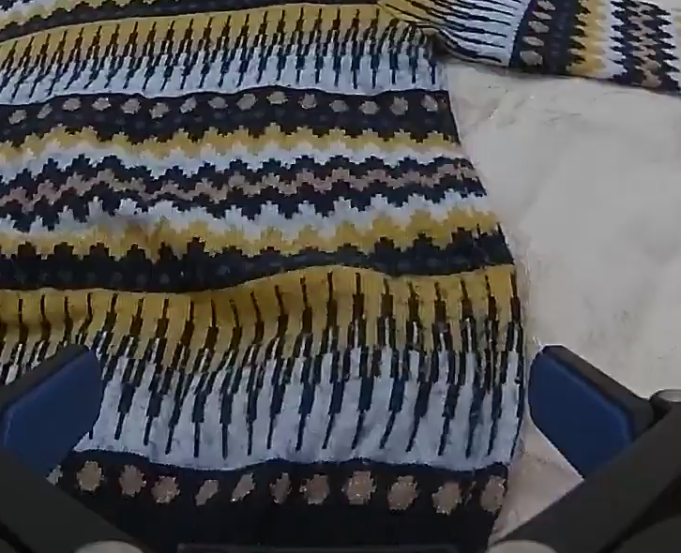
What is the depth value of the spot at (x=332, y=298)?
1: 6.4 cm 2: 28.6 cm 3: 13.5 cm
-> 2: 28.6 cm
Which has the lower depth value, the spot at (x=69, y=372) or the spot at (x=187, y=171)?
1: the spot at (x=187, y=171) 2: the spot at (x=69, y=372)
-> 2: the spot at (x=69, y=372)
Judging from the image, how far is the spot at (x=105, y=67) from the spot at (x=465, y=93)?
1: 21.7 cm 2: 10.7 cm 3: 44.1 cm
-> 1: 21.7 cm
